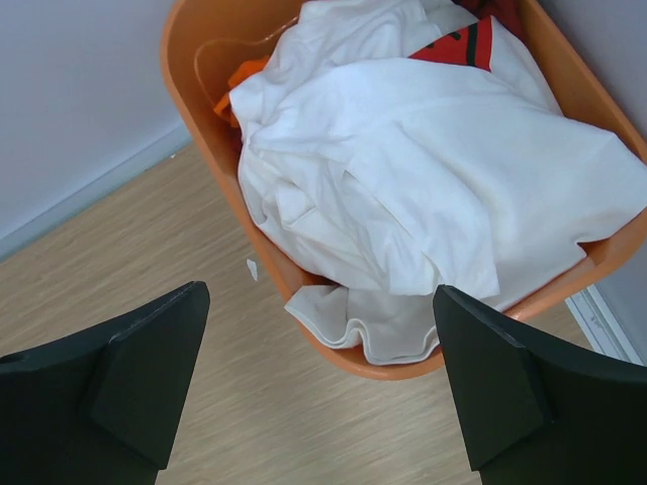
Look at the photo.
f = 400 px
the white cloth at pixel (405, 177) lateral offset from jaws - 6 centimeters right
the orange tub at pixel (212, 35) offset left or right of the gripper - 11 centimeters left
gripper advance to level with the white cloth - 13 centimeters
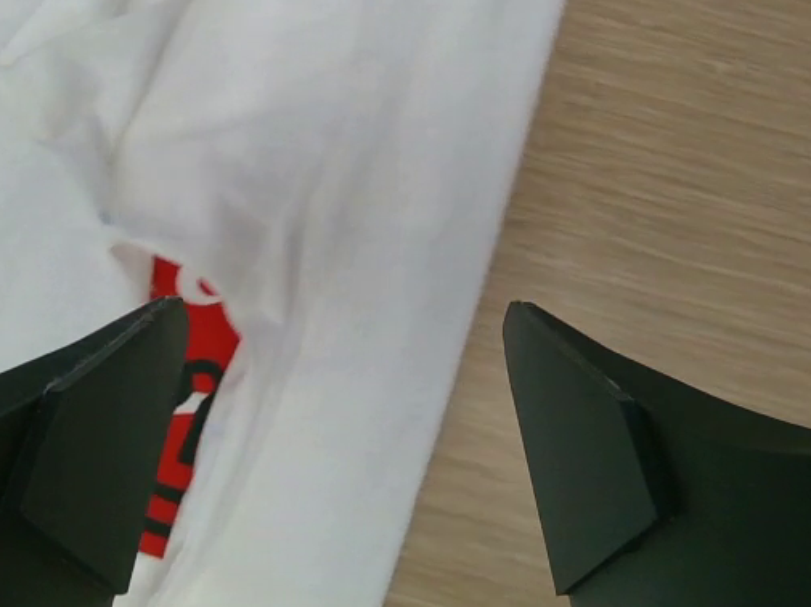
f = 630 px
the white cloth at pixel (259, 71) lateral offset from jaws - 4 centimeters left
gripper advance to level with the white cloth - 16 centimeters
